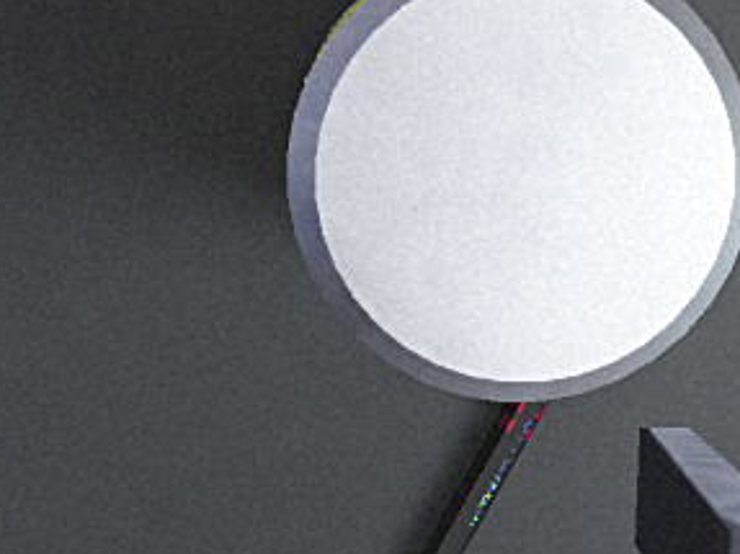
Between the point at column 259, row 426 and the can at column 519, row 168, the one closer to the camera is the can at column 519, row 168.
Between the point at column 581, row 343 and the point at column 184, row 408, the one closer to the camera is the point at column 581, row 343.
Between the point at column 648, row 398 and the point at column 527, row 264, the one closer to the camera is the point at column 527, row 264.
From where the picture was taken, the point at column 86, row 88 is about 31.0 centimetres away.
